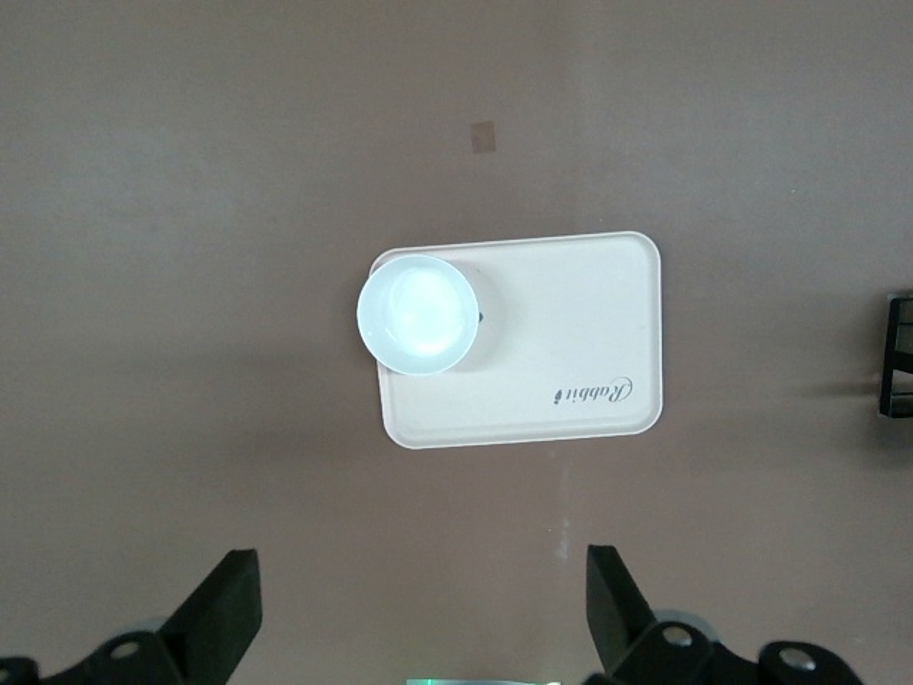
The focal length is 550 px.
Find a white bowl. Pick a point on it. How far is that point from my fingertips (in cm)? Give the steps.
Where the fingertips would meet: at (426, 557), depth: about 16.4 cm
White bowl: at (417, 303), depth: about 57.4 cm
Ahead = object depth - fingertip depth = 57.4 - 16.4 = 41.0 cm
Right of the fingertips: about -3.5 cm
Down from the fingertips: about -10.9 cm
Distance = sqrt(ahead^2 + right^2 + down^2) = sqrt(41.0^2 + (-3.5)^2 + (-10.9)^2) = 42.6 cm
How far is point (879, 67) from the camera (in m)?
0.544
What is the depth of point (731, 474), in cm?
62.0
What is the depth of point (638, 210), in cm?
57.2
